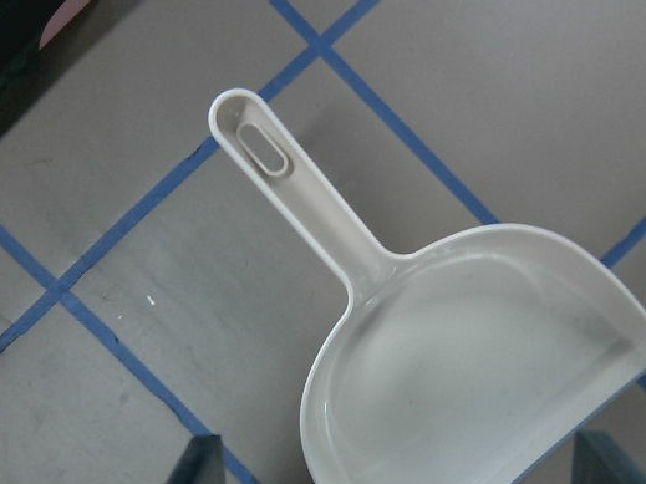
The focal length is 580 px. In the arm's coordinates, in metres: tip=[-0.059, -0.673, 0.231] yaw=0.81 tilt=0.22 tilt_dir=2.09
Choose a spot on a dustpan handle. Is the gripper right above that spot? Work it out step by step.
Dustpan handle: at (339, 249)
Going straight down, the gripper lands at: (359, 358)
Gap right in the image ≈ -0.013 m
Gap up in the image ≈ 0.069 m
Image right, in the arm's axes = (cos(yaw), sin(yaw)) = (cos(0.81), sin(0.81)) = (0.689, 0.724)
Image up, in the arm's axes = (-sin(yaw), cos(yaw)) = (-0.724, 0.689)
Move = gap right × image right + gap up × image up = -0.013 × (0.689, 0.724) + 0.069 × (-0.724, 0.689) = (-0.059, 0.038) m
New position = tip + move = (-0.059, -0.673) + (-0.059, 0.038) = (-0.118, -0.635) m
Distance to move = √((-0.059)² + 0.038²) = 0.070 m
Lined up (within 0.02 m)? 0.070 ≥ 0.02, so no
